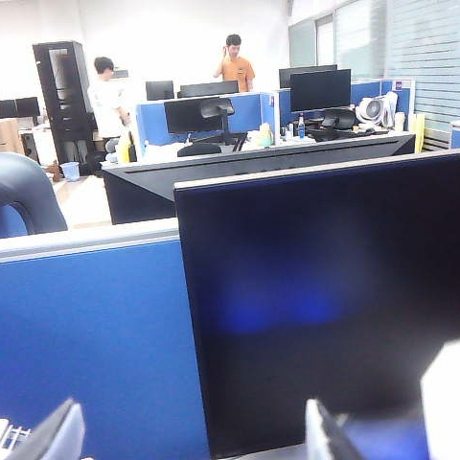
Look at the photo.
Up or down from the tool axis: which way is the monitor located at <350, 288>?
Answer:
down
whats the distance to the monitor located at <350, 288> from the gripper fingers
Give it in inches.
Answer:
17.1 inches
